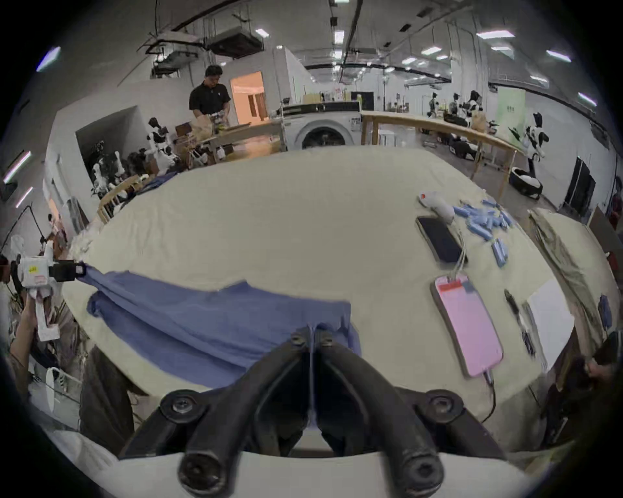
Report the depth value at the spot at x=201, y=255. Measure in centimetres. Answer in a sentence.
Seen from the camera, the spot at x=201, y=255 lies at a depth of 35.1 centimetres.
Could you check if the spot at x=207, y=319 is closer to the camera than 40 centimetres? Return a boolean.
True
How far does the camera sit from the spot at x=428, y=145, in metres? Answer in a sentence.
In camera coordinates, the spot at x=428, y=145 has a depth of 3.245 metres.
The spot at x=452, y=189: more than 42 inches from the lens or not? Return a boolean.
False
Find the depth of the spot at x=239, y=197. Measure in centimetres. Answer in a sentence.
The range from the camera to the spot at x=239, y=197 is 53.7 centimetres.
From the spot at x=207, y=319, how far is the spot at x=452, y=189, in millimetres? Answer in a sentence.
The segment joining the spot at x=207, y=319 and the spot at x=452, y=189 has a length of 732 millimetres.
